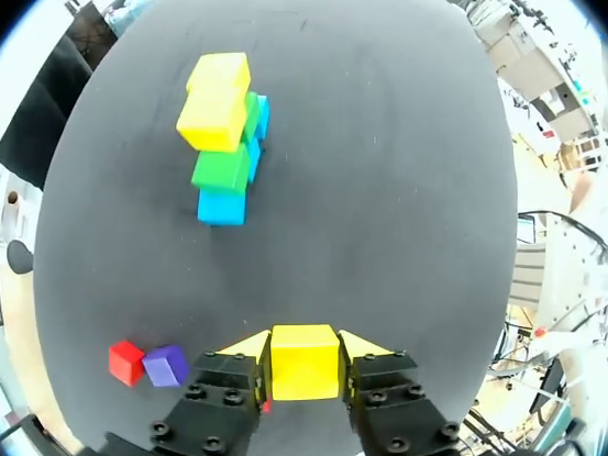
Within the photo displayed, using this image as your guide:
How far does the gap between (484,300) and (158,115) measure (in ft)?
1.389

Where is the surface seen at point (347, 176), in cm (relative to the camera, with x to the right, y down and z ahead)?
(3.9, -4.7, 20.1)

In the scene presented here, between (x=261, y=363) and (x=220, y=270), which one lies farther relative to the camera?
(x=220, y=270)

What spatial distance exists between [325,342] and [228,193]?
0.369 ft

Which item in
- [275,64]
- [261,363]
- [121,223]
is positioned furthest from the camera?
[275,64]

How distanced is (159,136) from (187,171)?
0.059m

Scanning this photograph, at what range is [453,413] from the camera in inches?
7.26

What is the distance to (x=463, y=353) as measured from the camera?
7.64 inches

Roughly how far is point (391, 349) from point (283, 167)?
19.8cm

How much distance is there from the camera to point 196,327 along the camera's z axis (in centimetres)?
17.7

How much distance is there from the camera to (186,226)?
0.610 ft

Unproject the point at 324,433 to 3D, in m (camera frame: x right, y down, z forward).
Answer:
(0.023, 0.218, 0.173)

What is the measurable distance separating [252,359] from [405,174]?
0.205 m

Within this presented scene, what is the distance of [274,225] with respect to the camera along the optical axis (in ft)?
0.630

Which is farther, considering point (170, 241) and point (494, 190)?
point (494, 190)

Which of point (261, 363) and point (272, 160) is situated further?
point (272, 160)

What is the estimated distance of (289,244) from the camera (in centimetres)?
19.1

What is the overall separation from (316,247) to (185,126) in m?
0.136

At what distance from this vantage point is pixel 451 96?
0.227m

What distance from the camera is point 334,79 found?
0.213 metres

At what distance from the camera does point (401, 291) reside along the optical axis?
0.639 ft

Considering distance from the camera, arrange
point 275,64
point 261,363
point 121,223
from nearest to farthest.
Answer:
point 261,363
point 121,223
point 275,64

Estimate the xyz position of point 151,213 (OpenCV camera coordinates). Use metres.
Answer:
(-0.144, -0.016, 0.184)
